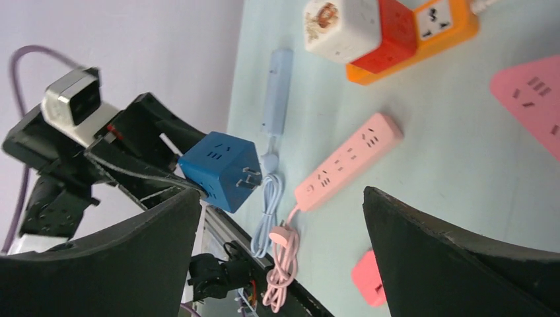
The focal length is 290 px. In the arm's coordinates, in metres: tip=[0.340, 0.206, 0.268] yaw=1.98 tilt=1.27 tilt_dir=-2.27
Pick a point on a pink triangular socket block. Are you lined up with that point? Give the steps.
Pink triangular socket block: at (525, 84)
Going straight down, the gripper lands at: (481, 195)
Offset right in the picture ≈ 0.055 m
Offset up in the picture ≈ 0.094 m
Picture right, in the arm's axes = (cos(yaw), sin(yaw)) = (cos(1.98), sin(1.98)) = (-0.398, 0.917)
Picture up, in the arm's axes = (-sin(yaw), cos(yaw)) = (-0.917, -0.398)
Move = offset right × picture right + offset up × picture up = 0.055 × (-0.398, 0.917) + 0.094 × (-0.917, -0.398) = (-0.108, 0.013) m
Goal = tip + move = (0.340, 0.206) + (-0.108, 0.013) = (0.232, 0.219) m
Length of the move = √((-0.108)² + 0.013²) = 0.109 m
Lined up (within 0.02 m)? 0.109 ≥ 0.02, so no
